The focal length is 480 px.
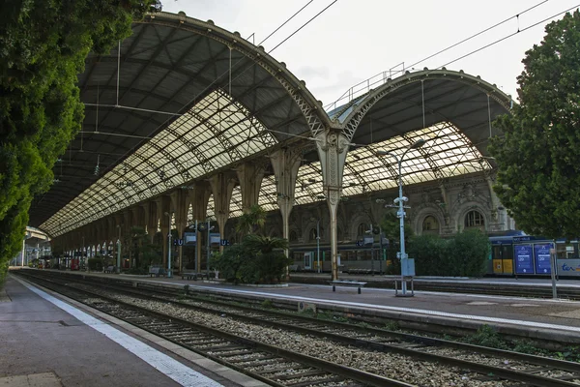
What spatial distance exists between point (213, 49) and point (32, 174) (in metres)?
30.9

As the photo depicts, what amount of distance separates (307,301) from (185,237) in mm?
31864

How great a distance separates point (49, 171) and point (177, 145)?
51246 mm

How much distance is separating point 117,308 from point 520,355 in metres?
16.4

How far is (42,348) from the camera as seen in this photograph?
9781 mm

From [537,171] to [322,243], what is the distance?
49.1 m

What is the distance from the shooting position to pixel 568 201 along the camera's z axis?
11961 millimetres

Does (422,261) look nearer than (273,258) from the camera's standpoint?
No

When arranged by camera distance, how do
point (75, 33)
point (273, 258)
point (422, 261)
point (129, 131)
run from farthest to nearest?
point (129, 131) → point (422, 261) → point (273, 258) → point (75, 33)

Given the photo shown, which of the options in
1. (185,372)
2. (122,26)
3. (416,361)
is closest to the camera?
(122,26)

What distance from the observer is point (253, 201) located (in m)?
45.4

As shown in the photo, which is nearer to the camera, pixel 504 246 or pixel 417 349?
pixel 417 349

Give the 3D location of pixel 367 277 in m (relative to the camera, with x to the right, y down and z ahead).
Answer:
(6.79, 7.29, 41.81)

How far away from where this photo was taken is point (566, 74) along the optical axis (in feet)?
39.6

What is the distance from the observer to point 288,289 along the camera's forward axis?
2742 centimetres

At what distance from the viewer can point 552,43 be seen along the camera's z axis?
12.8m

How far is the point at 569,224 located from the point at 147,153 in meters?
56.3

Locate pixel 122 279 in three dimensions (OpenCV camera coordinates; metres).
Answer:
(-17.33, 8.84, 49.56)

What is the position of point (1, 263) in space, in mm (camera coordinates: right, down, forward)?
(-4080, 991, 6781)

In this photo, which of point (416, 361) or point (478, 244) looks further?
point (478, 244)

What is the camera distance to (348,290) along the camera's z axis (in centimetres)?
2562

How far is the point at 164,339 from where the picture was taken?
1102 centimetres

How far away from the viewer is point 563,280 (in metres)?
31.2
